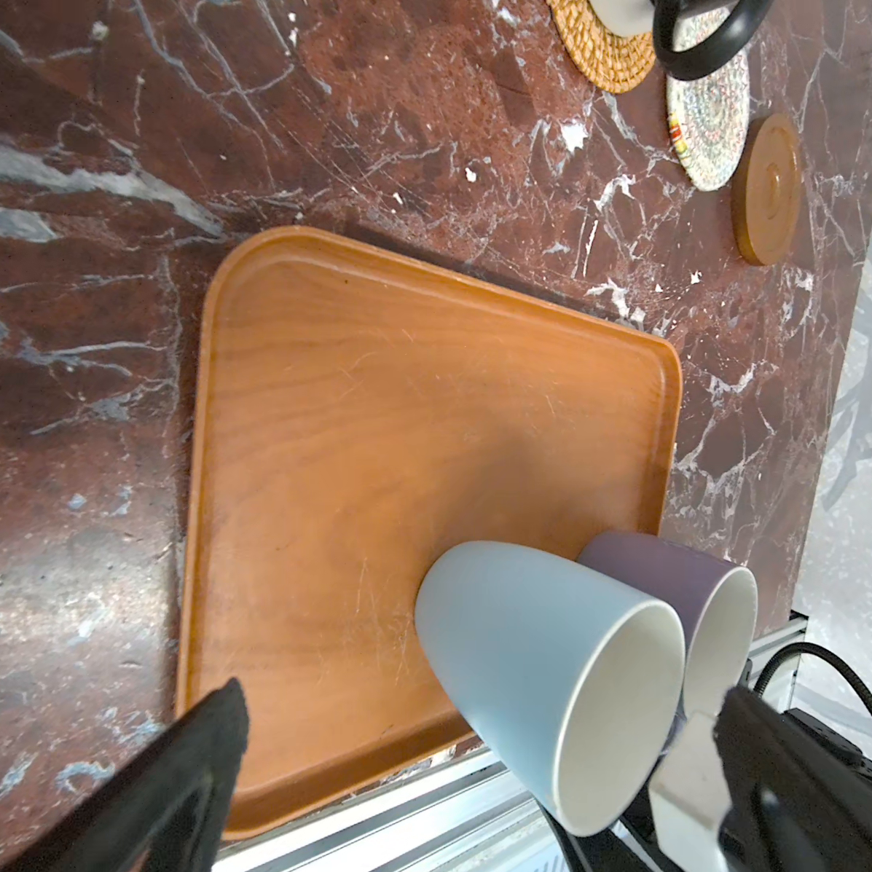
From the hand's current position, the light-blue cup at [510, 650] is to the right.
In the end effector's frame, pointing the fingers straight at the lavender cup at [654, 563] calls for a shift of 11 centimetres right and 11 centimetres down.
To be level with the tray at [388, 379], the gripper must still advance 14 centimetres.
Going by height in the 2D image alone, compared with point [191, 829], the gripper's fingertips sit higher.
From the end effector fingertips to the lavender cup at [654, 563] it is 22 centimetres.
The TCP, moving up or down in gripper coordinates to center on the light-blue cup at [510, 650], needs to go 7 centimetres down.
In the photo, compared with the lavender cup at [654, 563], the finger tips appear lower.
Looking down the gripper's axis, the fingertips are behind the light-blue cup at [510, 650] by 8 centimetres.
